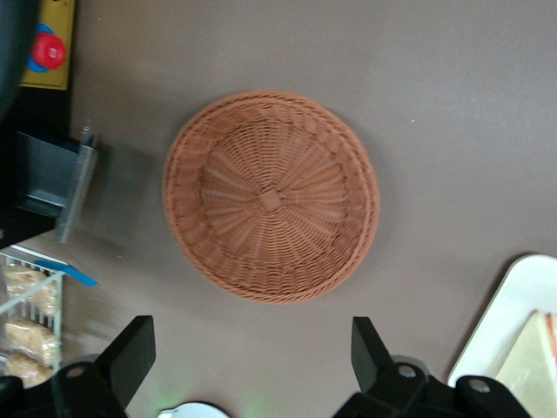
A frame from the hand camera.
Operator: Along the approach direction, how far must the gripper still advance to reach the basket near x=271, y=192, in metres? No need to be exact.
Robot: 0.32 m ahead.
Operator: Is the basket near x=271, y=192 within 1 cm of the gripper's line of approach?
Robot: No
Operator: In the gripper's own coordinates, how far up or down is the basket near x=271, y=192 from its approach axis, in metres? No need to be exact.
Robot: You'd move 0.03 m up.
